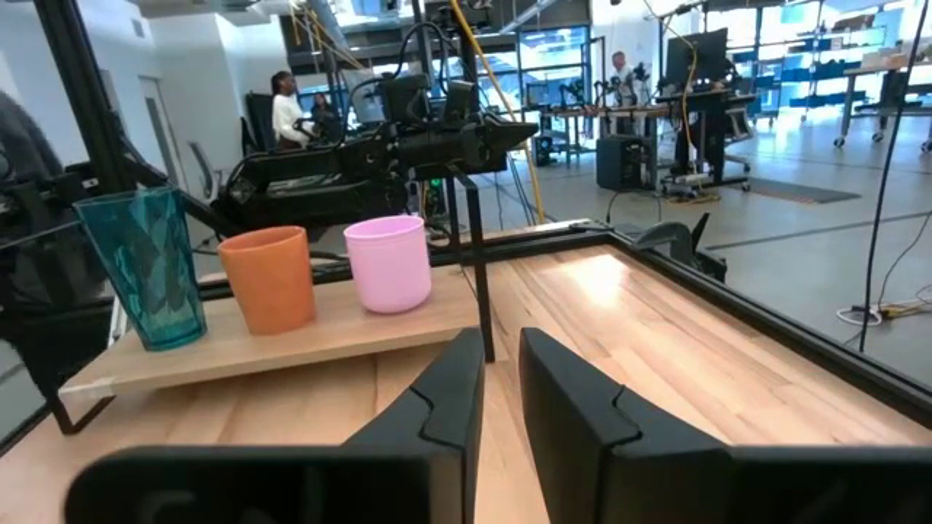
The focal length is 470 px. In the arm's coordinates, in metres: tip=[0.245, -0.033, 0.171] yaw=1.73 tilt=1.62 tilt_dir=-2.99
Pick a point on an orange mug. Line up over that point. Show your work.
Orange mug: pixel (264, 255)
Going straight down, the gripper lands: below the image
Error right in the image ≈ -0.209 m
Error up in the image ≈ 0.338 m
Image right, in the arm's axes = (cos(yaw), sin(yaw)) = (cos(1.73), sin(1.73)) = (-0.159, 0.987)
Image up, in the arm's axes = (-sin(yaw), cos(yaw)) = (-0.987, -0.159)
Move = error right · image right + error up · image up = -0.209 · (-0.159, 0.987) + 0.338 · (-0.987, -0.159) = (-0.300, -0.260) m
Target = tip + move = (0.245, -0.033) + (-0.300, -0.260) = (-0.055, -0.293) m
Length of the move = √((-0.300)² + (-0.260)²) = 0.397 m
Lined up before the move (within 0.02 m)? 0.397 ≥ 0.02, so no
